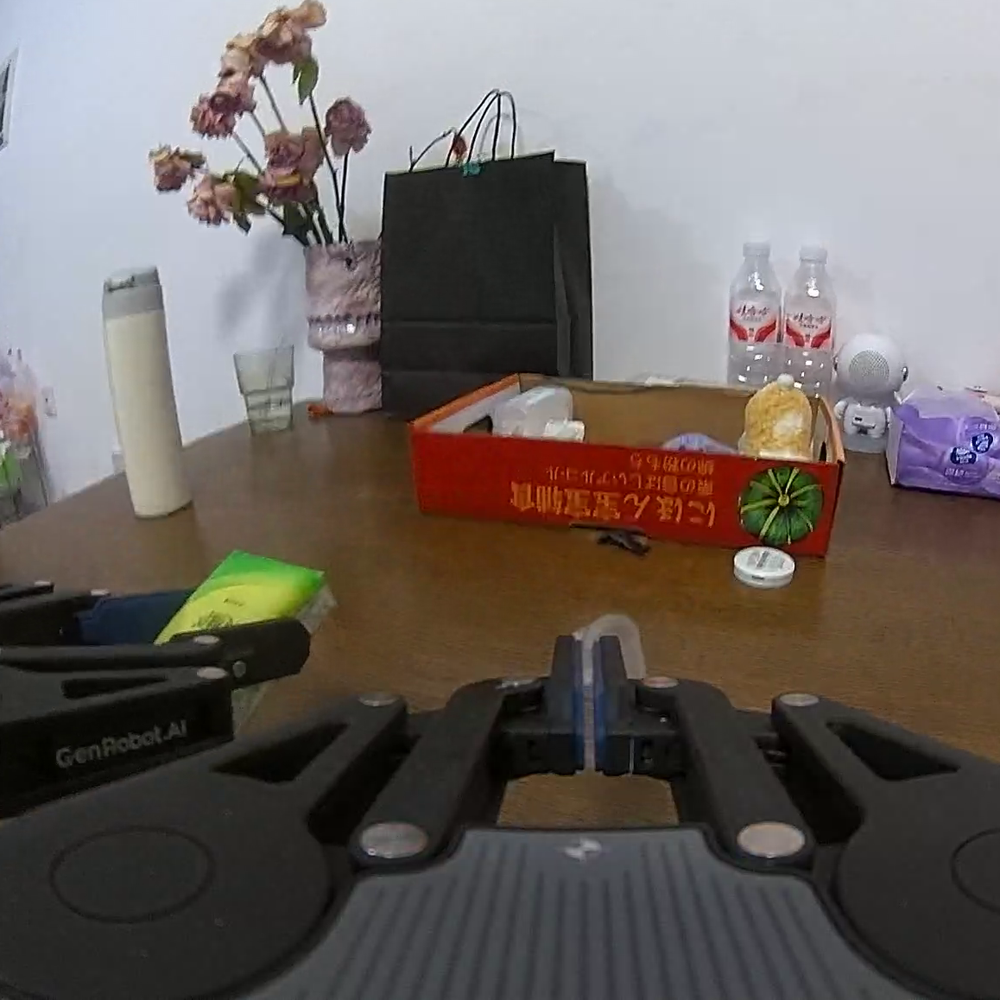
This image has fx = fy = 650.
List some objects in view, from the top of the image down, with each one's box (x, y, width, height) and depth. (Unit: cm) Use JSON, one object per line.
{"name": "black paper bag", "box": [381, 153, 211, 263], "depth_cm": 71.7}
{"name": "pink flower vase", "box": [305, 239, 77, 176], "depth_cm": 78.0}
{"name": "clear plastic water bottle", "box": [728, 243, 54, 147], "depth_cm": 69.0}
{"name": "clear plastic water bottle", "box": [782, 247, 53, 149], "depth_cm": 67.8}
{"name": "white tumbler bottle", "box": [103, 267, 88, 250], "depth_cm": 48.4}
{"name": "white robot toy", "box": [834, 333, 74, 120], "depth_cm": 65.3}
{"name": "clear drinking glass", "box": [233, 345, 61, 88], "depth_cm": 76.2}
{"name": "red cardboard box", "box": [411, 375, 434, 181], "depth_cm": 45.5}
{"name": "white round lid", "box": [733, 547, 62, 42], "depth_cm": 40.5}

